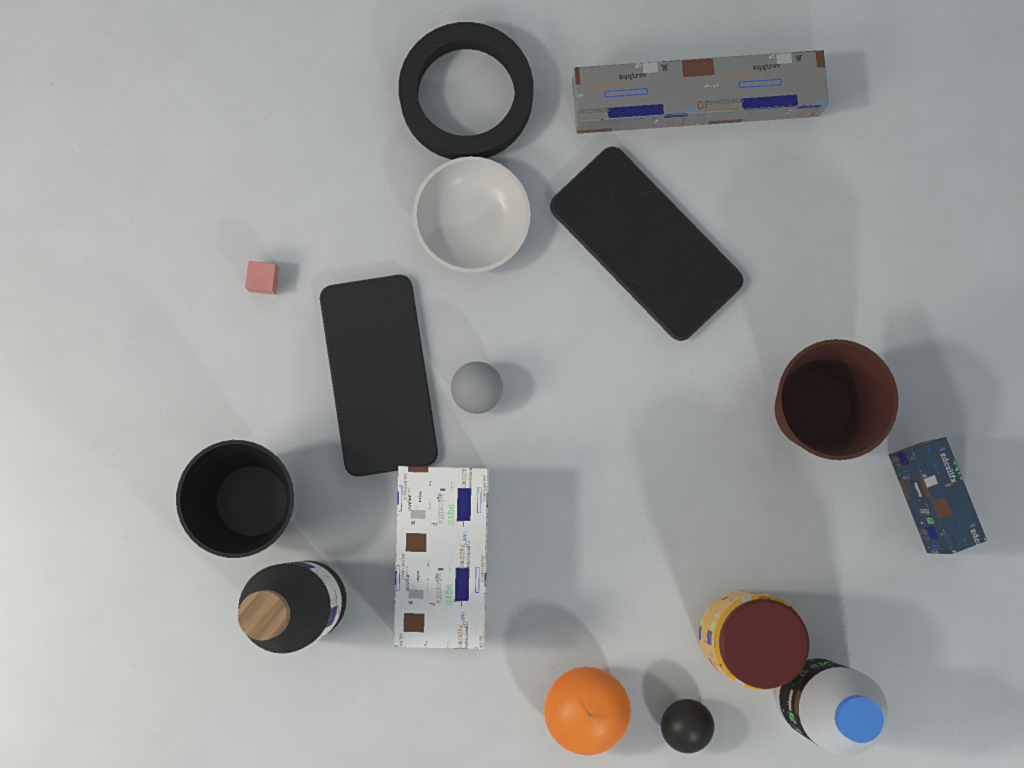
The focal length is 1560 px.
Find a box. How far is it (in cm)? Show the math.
Pixel: (937, 497)
Edge pixels: (916, 444), (958, 551)
Size in the image = sqrt((958 - 916)**2 + (551 - 444)**2) = 115 px
True size ~ 8.3 cm
Depth = focal length * true size / size in the image = 1560 * 8.3 / 115 = 112.6 cm
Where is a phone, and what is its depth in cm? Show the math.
Pixel: (378, 375)
Edge pixels: (363, 280), (393, 470)
Size in the image = sqrt((393 - 363)**2 + (470 - 280)**2) = 192 px
True size ~ 14.8 cm
Depth = focal length * true size / size in the image = 1560 * 14.8 / 192 = 120.2 cm
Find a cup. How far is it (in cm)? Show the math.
Pixel: (837, 400)
Edge pixels: (823, 457), (852, 341)
Size in the image = sqrt((852 - 823)**2 + (457 - 341)**2) = 120 px
True size ~ 8.8 cm
Depth = focal length * true size / size in the image = 1560 * 8.8 / 120 = 114.4 cm
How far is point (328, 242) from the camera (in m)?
1.214
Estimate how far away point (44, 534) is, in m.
1.190
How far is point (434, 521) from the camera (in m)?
1.118
